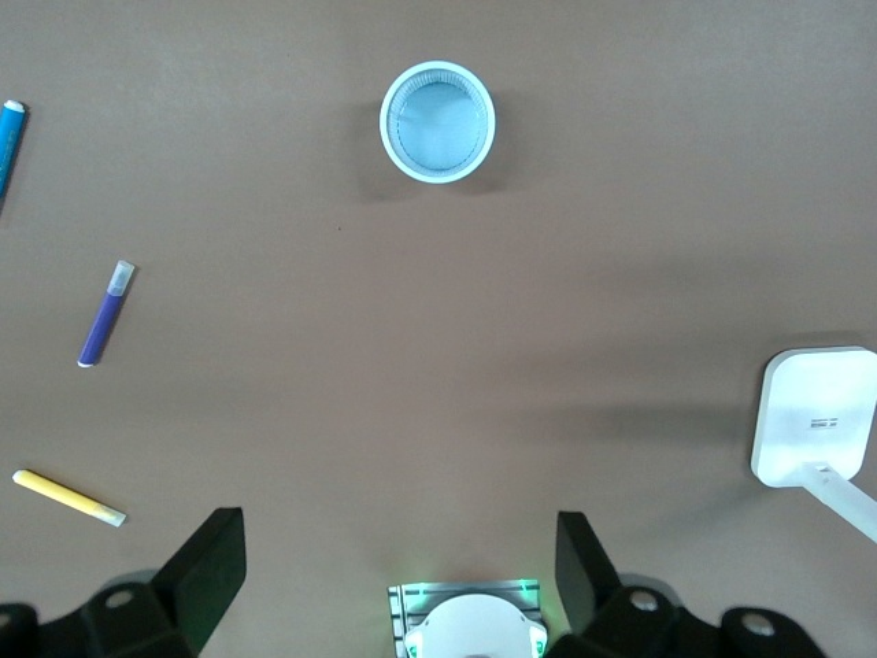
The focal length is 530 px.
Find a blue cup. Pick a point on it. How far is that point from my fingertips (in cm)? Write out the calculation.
Where the fingertips would meet: pixel (407, 524), depth: about 16.4 cm
Blue cup: pixel (439, 121), depth: about 49.9 cm
Ahead = object depth - fingertip depth = 49.9 - 16.4 = 33.5 cm
Right of the fingertips: about 0.8 cm
Down from the fingertips: about -25.7 cm
Distance = sqrt(ahead^2 + right^2 + down^2) = sqrt(33.5^2 + 0.8^2 + (-25.7)^2) = 42.2 cm
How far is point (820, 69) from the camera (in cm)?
48.4
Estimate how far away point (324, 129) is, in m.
0.505
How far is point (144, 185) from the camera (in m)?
0.523
